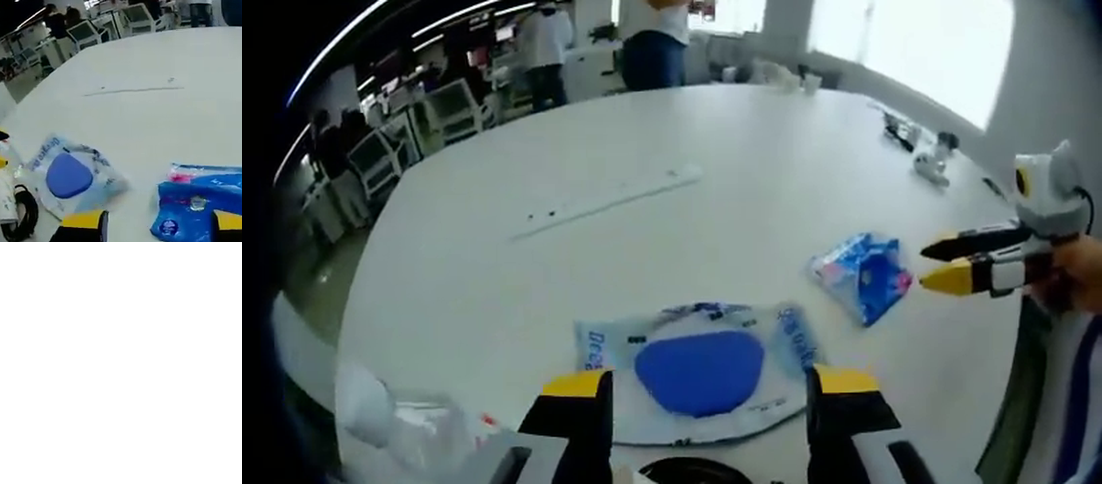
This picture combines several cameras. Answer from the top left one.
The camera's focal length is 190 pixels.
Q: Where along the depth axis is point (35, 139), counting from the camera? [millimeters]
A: approx. 464 millimeters
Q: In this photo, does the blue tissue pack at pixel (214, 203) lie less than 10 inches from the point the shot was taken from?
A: yes
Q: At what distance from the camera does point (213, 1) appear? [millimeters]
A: approx. 2135 millimeters
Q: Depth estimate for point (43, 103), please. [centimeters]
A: approx. 64.3 centimeters
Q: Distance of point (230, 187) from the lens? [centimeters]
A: approx. 16.3 centimeters
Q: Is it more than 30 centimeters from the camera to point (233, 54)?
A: yes
